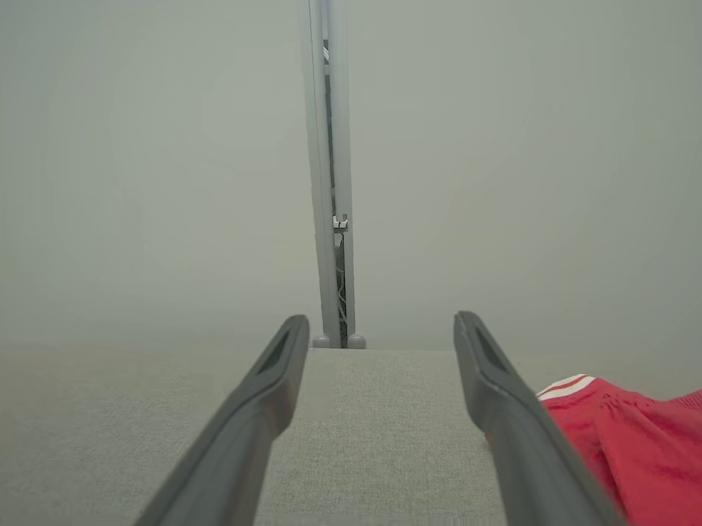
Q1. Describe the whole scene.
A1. Two grey gripper fingers reach over a light grey, fabric-like surface, with a red garment with white trim lying at the right. Behind the surface are plain pale panels, with upright grey posts and a narrow dark gap between them.

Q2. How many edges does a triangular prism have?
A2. Nine edges

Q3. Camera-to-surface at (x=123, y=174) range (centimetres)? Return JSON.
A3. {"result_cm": 63.4}

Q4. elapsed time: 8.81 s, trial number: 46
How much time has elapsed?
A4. 8.81 s

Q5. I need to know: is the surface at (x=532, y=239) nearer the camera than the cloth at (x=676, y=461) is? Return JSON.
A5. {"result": false}

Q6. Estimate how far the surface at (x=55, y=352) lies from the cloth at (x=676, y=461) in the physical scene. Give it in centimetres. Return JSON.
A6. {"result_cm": 70.9}

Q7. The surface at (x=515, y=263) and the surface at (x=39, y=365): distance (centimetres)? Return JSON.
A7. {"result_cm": 74.9}

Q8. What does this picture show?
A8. It shows a robot gripper's view of a pale grey work surface with a red piece of clothing at the right edge and plain panels behind.

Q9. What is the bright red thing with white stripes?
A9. It is a piece of red fabric, probably a garment.

